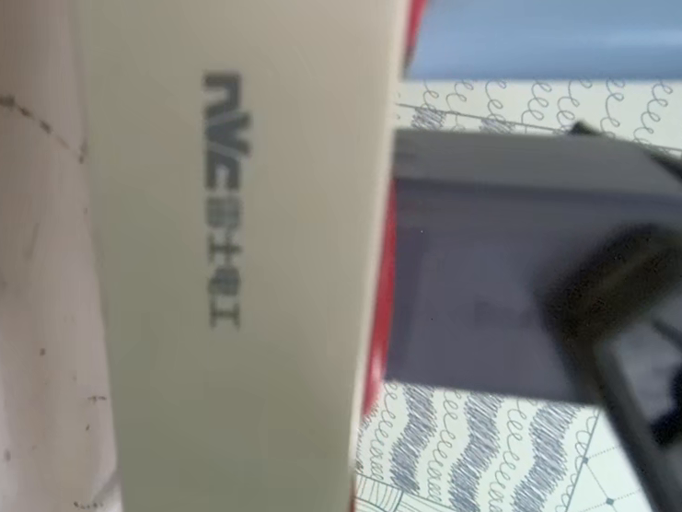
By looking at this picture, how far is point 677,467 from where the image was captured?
8.4cm

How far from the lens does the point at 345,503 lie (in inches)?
2.93

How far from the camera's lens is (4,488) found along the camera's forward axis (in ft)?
0.33

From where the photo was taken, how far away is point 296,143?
5.4 cm

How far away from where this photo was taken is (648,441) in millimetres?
83

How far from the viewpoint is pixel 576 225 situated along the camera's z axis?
0.262ft

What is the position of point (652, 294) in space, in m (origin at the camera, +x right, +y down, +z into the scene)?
(0.031, 0.003, 0.077)

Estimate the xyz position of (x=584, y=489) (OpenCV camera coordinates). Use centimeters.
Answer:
(20.9, 20.0, 66.7)

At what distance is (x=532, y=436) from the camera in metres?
0.66

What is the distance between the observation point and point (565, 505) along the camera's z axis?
0.67m

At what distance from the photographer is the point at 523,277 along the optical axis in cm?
8.1

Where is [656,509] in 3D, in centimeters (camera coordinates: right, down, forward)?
(3.5, 2.8, 8.8)
